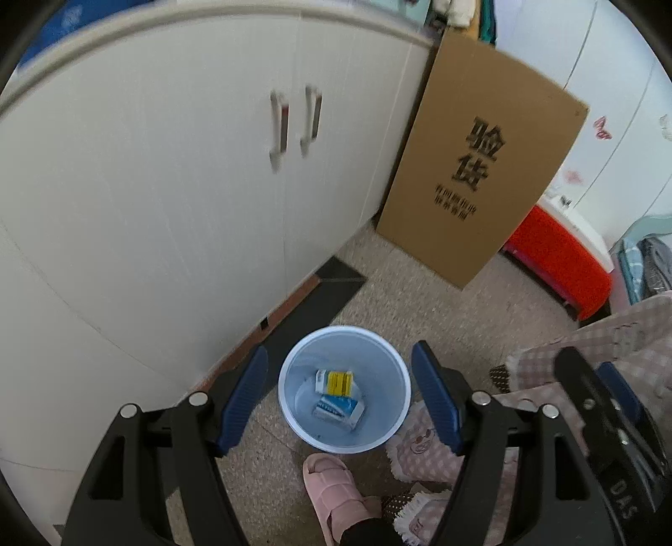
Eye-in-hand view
estimated 3D distance, the surface at (249, 493) to the surface at (208, 412):
68.0 cm
depth reading for the surface at (414, 324):
84.0 cm
the surface at (414, 324) → the surface at (386, 464) length:
46.2 cm
nearest to cam (the surface at (208, 412)|the surface at (386, 464)):
the surface at (208, 412)
distance between the surface at (255, 310) and the surface at (177, 352):
23.8 cm
range to the surface at (249, 493):
47.4 cm
viewer distance to the surface at (177, 352):
42.3 cm
